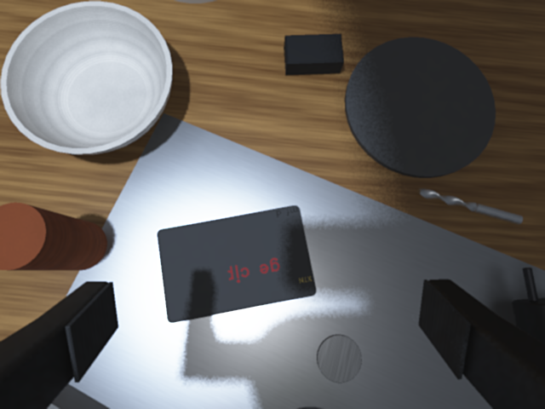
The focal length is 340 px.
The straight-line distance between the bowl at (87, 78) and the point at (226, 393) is 205 millimeters.
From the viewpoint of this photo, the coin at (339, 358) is 185 millimeters away.
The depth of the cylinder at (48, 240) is 143 millimeters.
